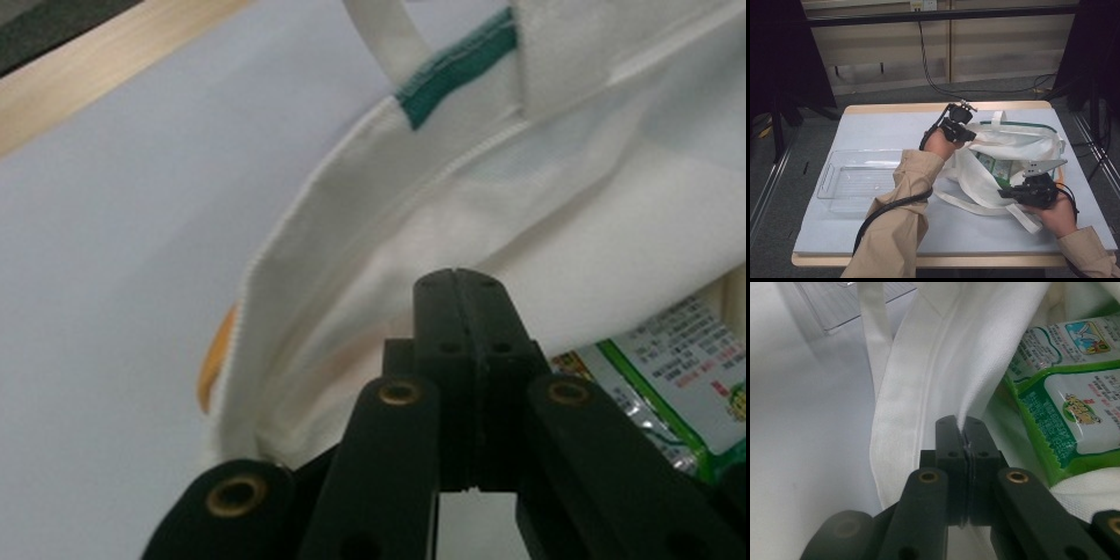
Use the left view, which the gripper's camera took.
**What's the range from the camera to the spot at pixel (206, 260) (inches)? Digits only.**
8.9

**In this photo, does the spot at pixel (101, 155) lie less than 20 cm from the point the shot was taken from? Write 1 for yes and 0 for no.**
0

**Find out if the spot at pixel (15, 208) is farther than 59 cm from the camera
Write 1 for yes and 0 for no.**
0

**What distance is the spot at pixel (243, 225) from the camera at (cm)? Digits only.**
23.3

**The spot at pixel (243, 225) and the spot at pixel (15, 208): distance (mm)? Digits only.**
103

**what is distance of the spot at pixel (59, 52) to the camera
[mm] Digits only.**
303

